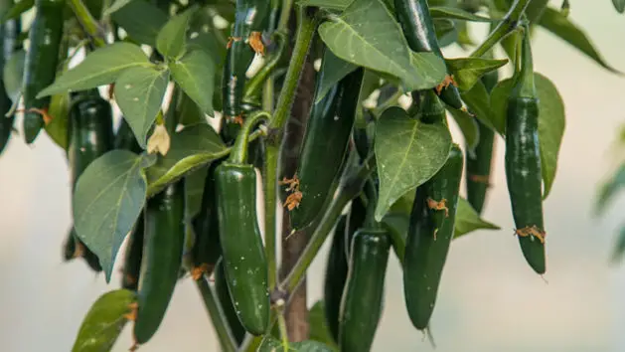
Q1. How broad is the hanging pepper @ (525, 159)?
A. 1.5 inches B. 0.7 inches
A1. B

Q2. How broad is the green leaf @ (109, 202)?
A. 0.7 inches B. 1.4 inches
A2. B

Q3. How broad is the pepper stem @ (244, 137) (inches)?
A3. 0.2 inches

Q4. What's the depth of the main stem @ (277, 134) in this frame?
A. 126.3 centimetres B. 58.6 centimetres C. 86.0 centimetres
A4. B

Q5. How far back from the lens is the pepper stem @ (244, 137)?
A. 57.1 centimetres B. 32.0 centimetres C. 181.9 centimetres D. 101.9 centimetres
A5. A

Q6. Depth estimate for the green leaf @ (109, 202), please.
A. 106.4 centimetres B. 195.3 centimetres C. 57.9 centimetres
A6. C

